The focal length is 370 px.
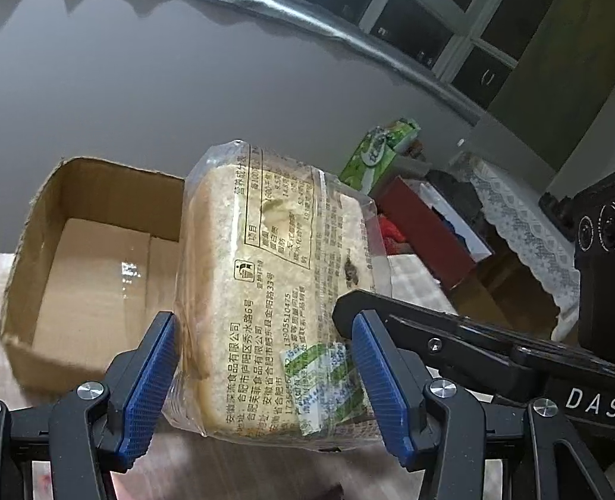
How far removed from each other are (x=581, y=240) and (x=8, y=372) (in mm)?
345

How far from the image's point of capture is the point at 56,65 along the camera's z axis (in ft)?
1.416

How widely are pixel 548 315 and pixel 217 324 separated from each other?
1605 mm

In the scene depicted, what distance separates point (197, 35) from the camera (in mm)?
530

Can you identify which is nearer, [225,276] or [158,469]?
[225,276]

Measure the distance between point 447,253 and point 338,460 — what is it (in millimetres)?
699

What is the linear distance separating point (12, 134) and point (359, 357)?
2.219 feet

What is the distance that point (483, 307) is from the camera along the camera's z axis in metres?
1.131

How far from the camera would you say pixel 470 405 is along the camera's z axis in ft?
0.244

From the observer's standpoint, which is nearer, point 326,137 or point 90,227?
point 90,227

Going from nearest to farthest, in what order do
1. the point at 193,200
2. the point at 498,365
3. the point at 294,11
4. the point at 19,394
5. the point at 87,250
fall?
the point at 498,365, the point at 193,200, the point at 19,394, the point at 87,250, the point at 294,11

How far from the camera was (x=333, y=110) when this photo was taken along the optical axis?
32.19 inches

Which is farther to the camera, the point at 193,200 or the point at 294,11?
the point at 294,11

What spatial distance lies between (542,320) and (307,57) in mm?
1405

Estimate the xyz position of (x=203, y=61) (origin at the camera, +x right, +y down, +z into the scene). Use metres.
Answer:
(-0.180, -0.335, 0.574)

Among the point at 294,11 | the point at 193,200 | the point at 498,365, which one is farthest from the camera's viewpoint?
the point at 294,11

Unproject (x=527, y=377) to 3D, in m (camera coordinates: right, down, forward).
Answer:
(0.063, 0.037, 0.087)

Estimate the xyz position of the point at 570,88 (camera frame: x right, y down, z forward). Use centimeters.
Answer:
(123.4, -69.5, 123.8)

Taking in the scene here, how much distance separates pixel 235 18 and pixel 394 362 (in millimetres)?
637

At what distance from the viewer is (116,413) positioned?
6.8 cm

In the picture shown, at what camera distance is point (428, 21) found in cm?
162.9

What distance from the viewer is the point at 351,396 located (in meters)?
0.126

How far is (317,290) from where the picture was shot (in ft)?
0.438
